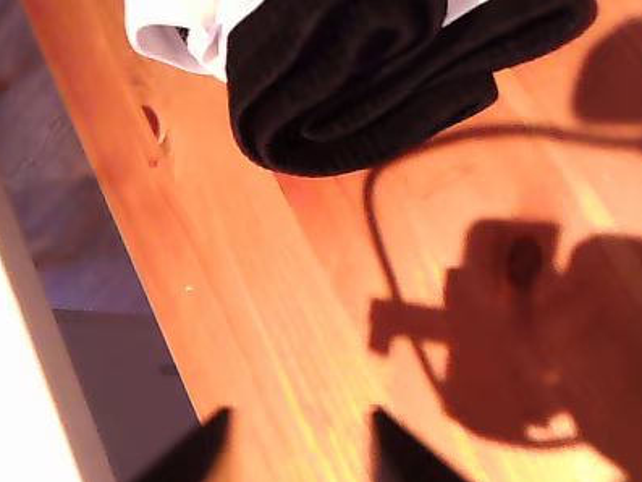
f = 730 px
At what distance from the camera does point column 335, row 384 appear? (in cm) Point column 335, row 384 lies at roughly 27.7 centimeters from the camera.
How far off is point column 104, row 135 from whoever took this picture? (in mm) The distance between the lens and point column 104, row 135 is 356 millimeters.
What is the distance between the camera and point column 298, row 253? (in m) From the lens, point column 298, row 253 is about 0.290 meters away.
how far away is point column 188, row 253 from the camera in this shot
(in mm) Point column 188, row 253 has a depth from the camera of 322 millimeters.
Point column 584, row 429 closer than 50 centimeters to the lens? Yes.
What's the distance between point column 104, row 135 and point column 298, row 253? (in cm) The straight-line distance between point column 104, row 135 and point column 298, row 253 is 13.0 centimeters.
